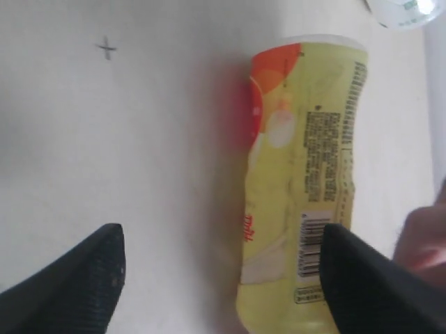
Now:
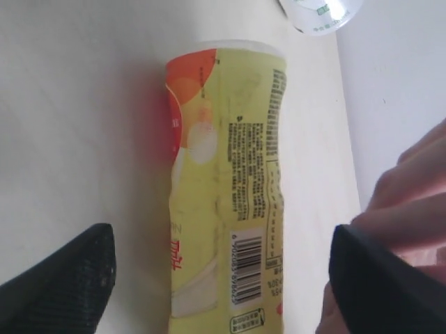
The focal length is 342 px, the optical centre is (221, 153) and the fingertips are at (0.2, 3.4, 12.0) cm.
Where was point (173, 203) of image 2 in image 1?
[248, 182]
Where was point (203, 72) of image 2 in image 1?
[288, 64]
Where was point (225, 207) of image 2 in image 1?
[297, 188]
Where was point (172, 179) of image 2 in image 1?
[249, 161]
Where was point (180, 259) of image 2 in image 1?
[252, 232]
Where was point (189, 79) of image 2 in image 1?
[273, 71]
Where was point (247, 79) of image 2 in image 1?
[328, 71]
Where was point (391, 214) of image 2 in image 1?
out of view
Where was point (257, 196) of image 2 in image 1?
[329, 181]
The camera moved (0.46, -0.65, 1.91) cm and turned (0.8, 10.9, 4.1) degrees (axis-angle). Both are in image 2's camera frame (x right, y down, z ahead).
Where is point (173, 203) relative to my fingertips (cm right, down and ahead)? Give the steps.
Match in image 1: (248, 182)
Lens distortion: small
Without the rotation = (248, 182) rotated by (-0.8, -10.9, -4.1) degrees = (185, 187)
Shift in y = 187 − 203 = -16 px
Pixels from centre = 187 − 153 = 34 px
Depth = (focal length × move down − pixels from centre × move ahead) ÷ shift = (342 × (-0.65) − 34 × 1.91) ÷ (-16) = (-222.3 − 64.94) ÷ (-16) = -287.24 ÷ (-16) = 18.0 cm
Right of the camera = (x − centre x) × depth ÷ focal length = (173 − 221) × 18.0 ÷ 342 = -2.5 cm
Down from the camera = (y − centre y) × depth ÷ focal length = (203 − 153) × 18.0 ÷ 342 = 2.6 cm
Offset = (right, down, depth) − fingertips = (-2.5, 2.6, 18.0) − (0.2, 3.4, 12.0) = (-2.7, -0.8, 6.0) cm
Would the fingertips close on that exact spot? no
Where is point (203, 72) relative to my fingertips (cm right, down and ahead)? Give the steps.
Match in image 1: (288, 64)
Lens distortion: small, but there's too little parallax to triangulate reliably
Depth ≈ 15.8 cm
Right of the camera = (x − centre x) × depth ÷ focal length = (203 − 221) × 15.8 ÷ 342 = -0.8 cm
Down from the camera = (y − centre y) × depth ÷ focal length = (72 − 153) × 15.8 ÷ 342 = -3.7 cm
Offset = (right, down, depth) − fingertips = (-0.8, -3.7, 15.8) − (0.2, 3.4, 12.0) = (-1.0, -7.1, 3.8) cm
Would the fingertips close on that exact spot? no
